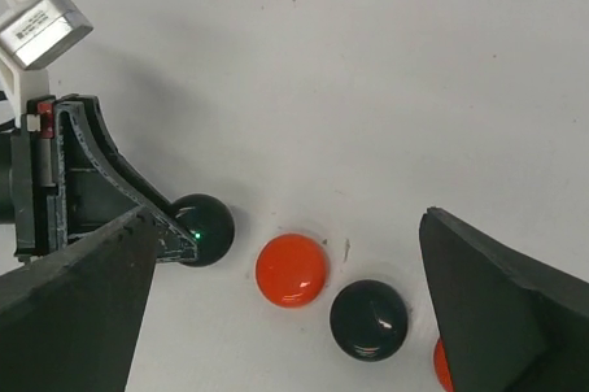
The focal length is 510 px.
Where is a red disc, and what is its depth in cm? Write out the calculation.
Location: (289, 271)
Endpoints: (291, 234), (291, 306)
Apparent size = 306 − 234 = 72 px
True size ≈ 4.7 cm
Distance = focal length × true size / apparent size = 510 × 4.7 / 72 = 33.3 cm
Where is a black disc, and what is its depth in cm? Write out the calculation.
Location: (367, 317)
Endpoints: (369, 281), (369, 360)
Apparent size = 360 − 281 = 79 px
True size ≈ 4.7 cm
Distance = focal length × true size / apparent size = 510 × 4.7 / 79 = 30.3 cm
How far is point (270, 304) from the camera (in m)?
0.349
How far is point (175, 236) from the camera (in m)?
0.317
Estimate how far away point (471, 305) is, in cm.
11.0
